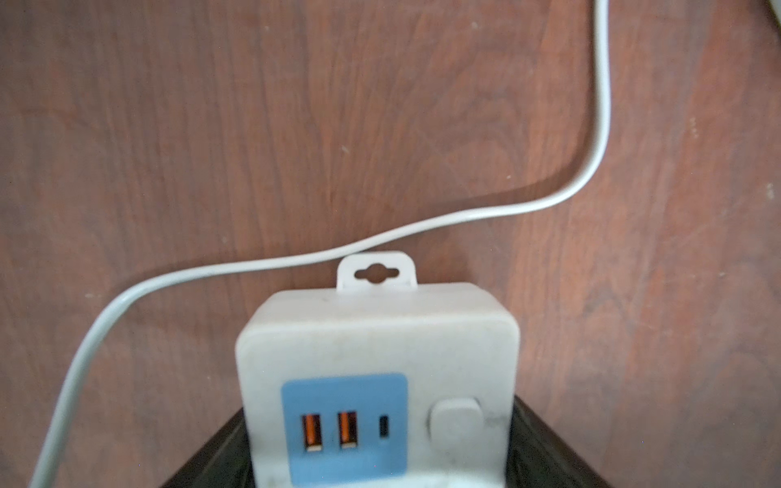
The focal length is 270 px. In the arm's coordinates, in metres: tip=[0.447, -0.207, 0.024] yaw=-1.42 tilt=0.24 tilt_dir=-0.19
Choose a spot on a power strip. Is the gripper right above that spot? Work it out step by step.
Power strip: pixel (378, 370)
Going straight down, the gripper lands at: (387, 401)
Error right in the image ≈ -0.004 m
Error up in the image ≈ 0.027 m
Image right, in the arm's axes = (cos(yaw), sin(yaw)) = (cos(-1.42), sin(-1.42)) = (0.150, -0.989)
Image up, in the arm's axes = (-sin(yaw), cos(yaw)) = (0.989, 0.150)
Move = error right × image right + error up × image up = -0.004 × (0.150, -0.989) + 0.027 × (0.989, 0.150) = (0.026, 0.008) m
New position = tip + move = (0.447, -0.207) + (0.026, 0.008) = (0.473, -0.199) m
Length of the move = √(0.026² + 0.008²) = 0.027 m
Lined up (within 0.02 m)? 0.027 ≥ 0.02, so no
